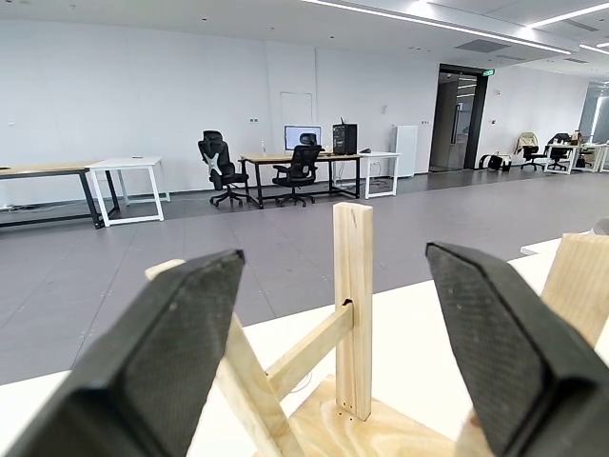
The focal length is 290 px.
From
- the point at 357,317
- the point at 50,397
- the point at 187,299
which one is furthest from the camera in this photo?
the point at 357,317

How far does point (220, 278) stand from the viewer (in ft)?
0.271

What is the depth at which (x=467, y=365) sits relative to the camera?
2.94 inches

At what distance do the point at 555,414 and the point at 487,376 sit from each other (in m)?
0.017

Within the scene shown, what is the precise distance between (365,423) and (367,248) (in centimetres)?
17.9

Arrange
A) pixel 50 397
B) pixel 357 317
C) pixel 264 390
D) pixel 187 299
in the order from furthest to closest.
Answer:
pixel 357 317, pixel 264 390, pixel 187 299, pixel 50 397

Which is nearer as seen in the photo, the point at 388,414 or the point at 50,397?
the point at 50,397

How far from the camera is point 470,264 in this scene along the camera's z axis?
0.073 m

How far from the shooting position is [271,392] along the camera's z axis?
15.4 centimetres

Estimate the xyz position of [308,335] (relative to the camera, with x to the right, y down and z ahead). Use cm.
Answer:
(-0.9, 6.7, 20.6)

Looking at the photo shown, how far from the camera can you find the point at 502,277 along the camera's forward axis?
6.6 cm

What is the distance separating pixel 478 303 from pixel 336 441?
26.0 centimetres

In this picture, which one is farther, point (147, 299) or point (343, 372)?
point (343, 372)

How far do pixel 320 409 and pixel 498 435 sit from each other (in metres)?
0.269

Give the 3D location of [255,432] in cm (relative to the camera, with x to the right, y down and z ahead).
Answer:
(-3.7, 10.5, 16.0)

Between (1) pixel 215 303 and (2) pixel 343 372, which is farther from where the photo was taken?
(2) pixel 343 372

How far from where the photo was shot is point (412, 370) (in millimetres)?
370

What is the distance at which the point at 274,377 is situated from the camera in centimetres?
16.6

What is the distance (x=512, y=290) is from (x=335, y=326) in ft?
0.576

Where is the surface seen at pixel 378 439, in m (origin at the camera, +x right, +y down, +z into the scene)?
(0.052, 0.182, 0.267)

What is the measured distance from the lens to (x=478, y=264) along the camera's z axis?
71mm

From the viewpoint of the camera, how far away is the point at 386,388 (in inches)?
13.36

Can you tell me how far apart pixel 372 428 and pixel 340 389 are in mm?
45
